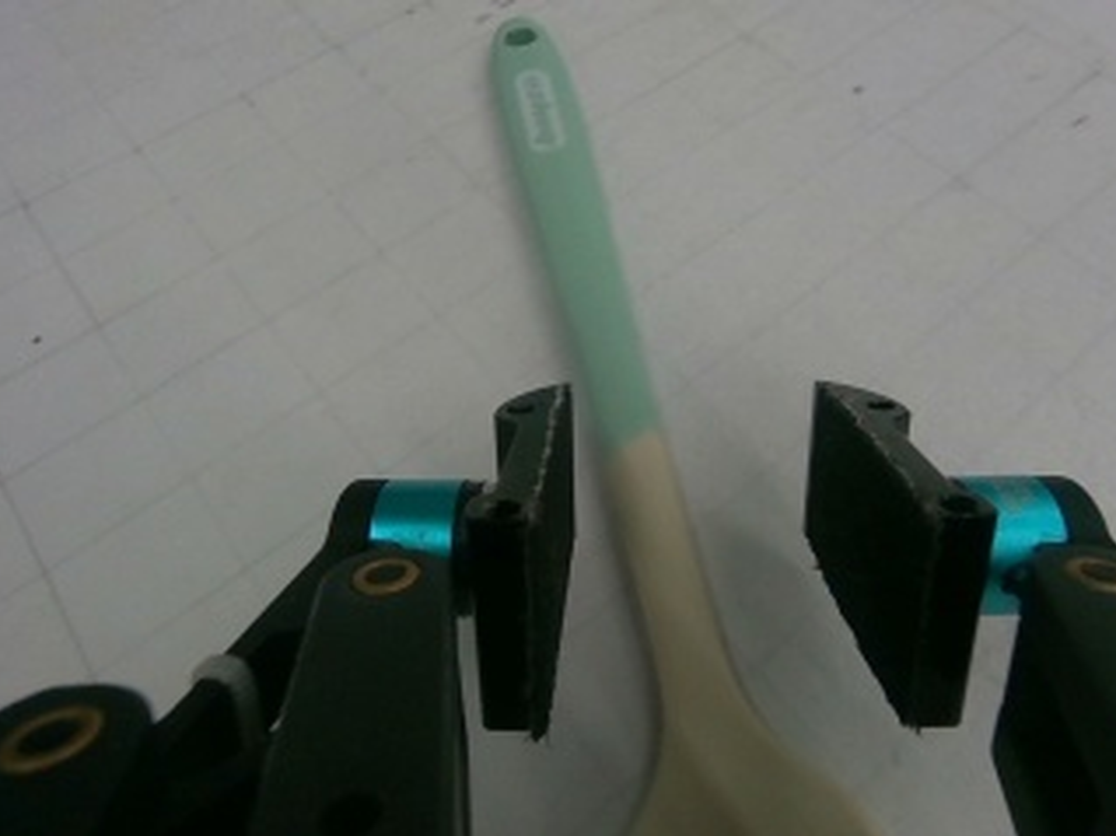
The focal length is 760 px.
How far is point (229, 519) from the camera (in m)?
0.119
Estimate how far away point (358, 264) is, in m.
0.142
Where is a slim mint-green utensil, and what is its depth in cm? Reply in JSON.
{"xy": [736, 788], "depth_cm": 9.8}
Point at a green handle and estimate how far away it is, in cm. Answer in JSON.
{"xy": [547, 131], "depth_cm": 15.6}
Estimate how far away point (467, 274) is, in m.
0.140
